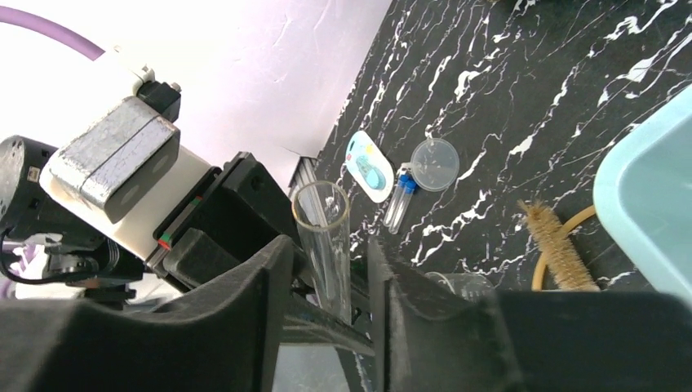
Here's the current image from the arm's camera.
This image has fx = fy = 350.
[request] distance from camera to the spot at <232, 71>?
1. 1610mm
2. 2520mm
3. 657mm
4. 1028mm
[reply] 3
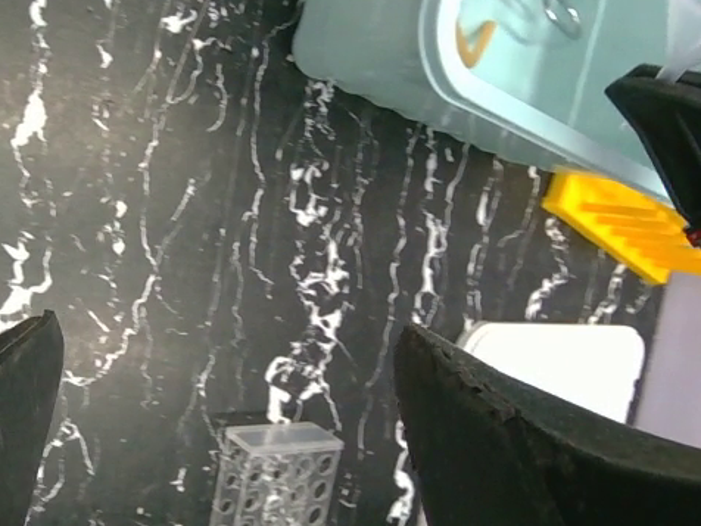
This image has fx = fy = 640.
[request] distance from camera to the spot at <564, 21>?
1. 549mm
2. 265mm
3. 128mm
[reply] 1
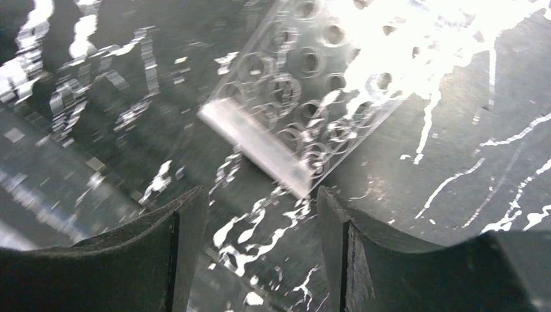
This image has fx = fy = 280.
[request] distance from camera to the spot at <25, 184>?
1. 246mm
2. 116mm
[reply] 1
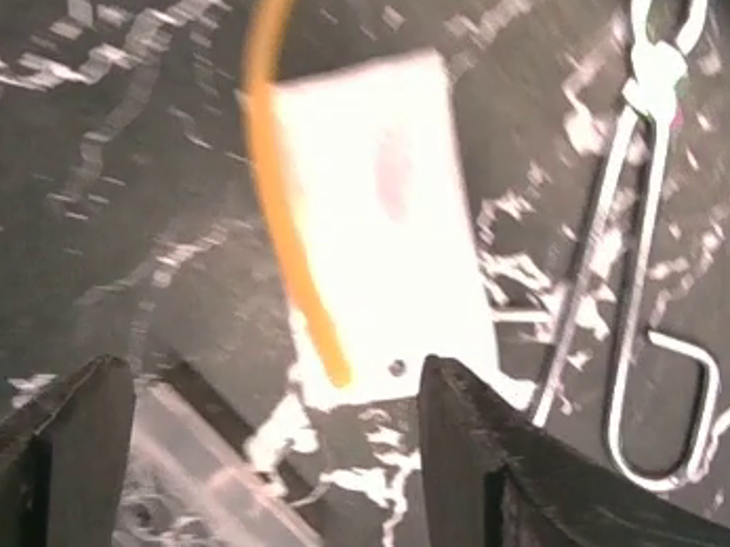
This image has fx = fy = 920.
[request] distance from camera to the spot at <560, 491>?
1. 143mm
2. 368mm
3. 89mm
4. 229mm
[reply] 3
